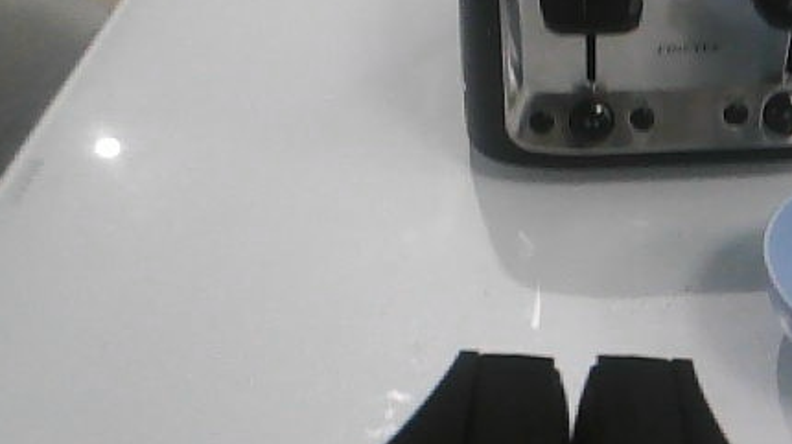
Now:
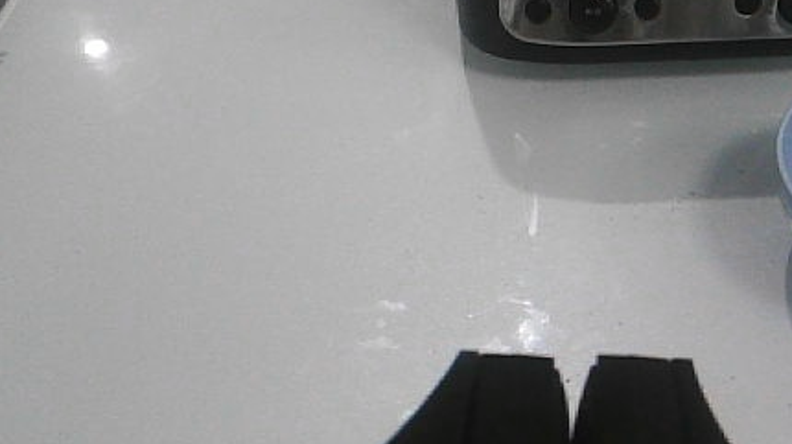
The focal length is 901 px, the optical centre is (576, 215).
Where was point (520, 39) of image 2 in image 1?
[524, 148]
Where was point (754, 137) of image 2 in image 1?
[743, 236]
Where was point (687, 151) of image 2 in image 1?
[681, 251]
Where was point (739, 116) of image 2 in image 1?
[729, 219]
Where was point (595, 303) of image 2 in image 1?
hidden
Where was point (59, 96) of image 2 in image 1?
[90, 202]
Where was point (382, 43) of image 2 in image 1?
[394, 151]
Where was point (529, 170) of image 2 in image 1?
[532, 269]
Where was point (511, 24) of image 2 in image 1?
[516, 135]
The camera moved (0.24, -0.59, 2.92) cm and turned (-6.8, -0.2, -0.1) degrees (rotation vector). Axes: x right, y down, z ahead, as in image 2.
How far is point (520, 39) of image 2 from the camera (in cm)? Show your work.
In image 1: (524, 148)
Lens distortion: small
Corrected for the turn = (524, 148) rotated by (6.8, 0.2, 0.1) degrees = (527, 39)
Parallax in x = 527 - 520 = 7 px, too small to triangulate
Depth by eye ≈ 50.1 cm
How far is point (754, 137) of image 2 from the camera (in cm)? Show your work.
In image 1: (743, 236)
Lens distortion: small
Corrected for the turn = (743, 236) rotated by (6.8, 0.2, 0.1) degrees = (747, 129)
Parallax in y = 129 - 137 = -8 px, too small to triangulate
Depth by eye ≈ 49.2 cm
